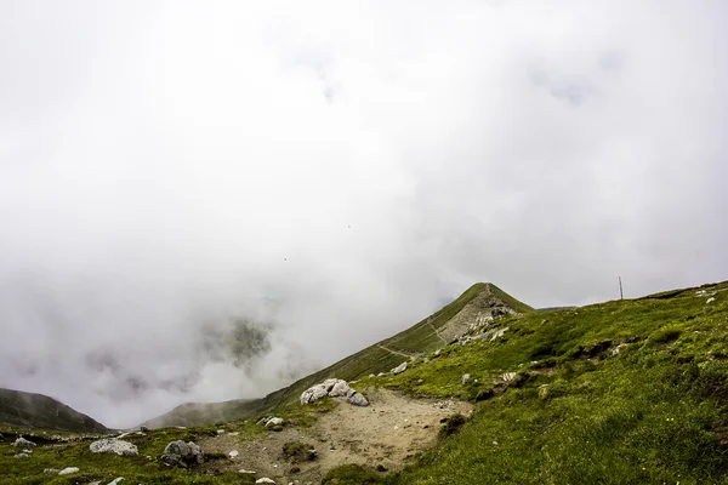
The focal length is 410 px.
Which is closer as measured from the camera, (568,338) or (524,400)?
(524,400)

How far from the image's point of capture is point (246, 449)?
4234 centimetres

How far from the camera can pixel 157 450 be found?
39.1 meters

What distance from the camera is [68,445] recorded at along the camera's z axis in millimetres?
42438

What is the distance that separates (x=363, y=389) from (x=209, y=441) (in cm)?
3390

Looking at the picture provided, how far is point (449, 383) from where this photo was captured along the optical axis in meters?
62.7

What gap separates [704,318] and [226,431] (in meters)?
50.9

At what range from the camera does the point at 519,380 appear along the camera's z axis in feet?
141

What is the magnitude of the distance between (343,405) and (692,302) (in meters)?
50.3

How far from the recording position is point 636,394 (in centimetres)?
2384

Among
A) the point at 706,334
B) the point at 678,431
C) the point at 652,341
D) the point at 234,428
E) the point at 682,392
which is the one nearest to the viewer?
the point at 678,431

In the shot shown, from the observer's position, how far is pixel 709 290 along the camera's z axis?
69.3 meters

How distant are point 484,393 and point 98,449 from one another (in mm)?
39609

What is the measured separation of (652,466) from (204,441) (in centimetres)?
4198

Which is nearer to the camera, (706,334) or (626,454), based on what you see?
(626,454)

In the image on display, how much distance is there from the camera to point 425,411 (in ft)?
164

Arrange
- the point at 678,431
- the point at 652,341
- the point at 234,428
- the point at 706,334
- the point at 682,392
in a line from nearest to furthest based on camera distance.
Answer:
1. the point at 678,431
2. the point at 682,392
3. the point at 706,334
4. the point at 652,341
5. the point at 234,428

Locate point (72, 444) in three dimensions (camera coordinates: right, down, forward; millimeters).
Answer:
(-31378, 21723, 43719)

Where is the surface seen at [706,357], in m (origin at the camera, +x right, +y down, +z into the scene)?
(19.75, 6.61, 23.42)

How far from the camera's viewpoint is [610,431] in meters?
21.1

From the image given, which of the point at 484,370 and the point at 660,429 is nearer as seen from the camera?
the point at 660,429

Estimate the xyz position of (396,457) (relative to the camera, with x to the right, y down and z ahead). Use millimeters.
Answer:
(2867, 19202, 36250)

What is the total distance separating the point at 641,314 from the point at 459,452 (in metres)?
40.8
